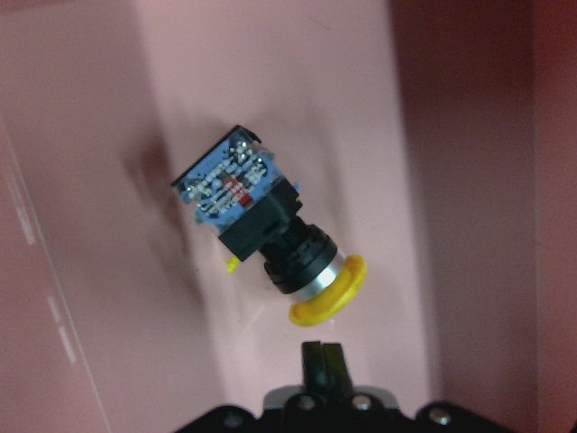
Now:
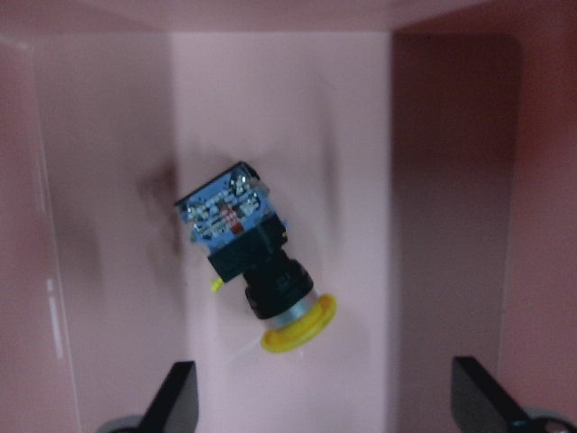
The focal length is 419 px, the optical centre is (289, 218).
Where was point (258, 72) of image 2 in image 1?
[239, 21]
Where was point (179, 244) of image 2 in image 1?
[183, 227]
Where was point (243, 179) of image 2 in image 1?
[244, 144]
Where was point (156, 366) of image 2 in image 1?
[180, 361]
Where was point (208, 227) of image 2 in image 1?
[213, 204]
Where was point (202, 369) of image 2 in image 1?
[230, 355]
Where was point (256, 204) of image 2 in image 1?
[263, 170]
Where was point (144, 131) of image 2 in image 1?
[122, 108]
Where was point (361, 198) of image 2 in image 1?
[373, 147]
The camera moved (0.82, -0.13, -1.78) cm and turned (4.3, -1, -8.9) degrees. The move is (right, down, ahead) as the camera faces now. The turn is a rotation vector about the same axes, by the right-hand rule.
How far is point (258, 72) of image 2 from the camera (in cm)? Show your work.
Match in image 1: (239, 21)
Lens distortion: small
Without the rotation = (239, 21) rotated by (-4.3, 1, 8.9) degrees = (275, 54)
Disparity in y = 54 - 72 = -18 px
Pixels from centre = 54 - 218 = -164 px
Depth = (focal length * move down - pixels from centre * move ahead) / disparity = (419 * (-0.13) - (-164) * (-1.78)) / (-18) = (-54.47 - 291.92) / (-18) = -346.39 / (-18) = 19.2 cm
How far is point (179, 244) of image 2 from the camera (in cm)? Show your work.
Match in image 1: (183, 227)
Lens distortion: small
Without the rotation = (183, 227) rotated by (-4.3, 1, 8.9) degrees = (188, 242)
Disparity in x = 188 - 179 = 9 px, too small to triangulate
Depth by eye: about 19.7 cm
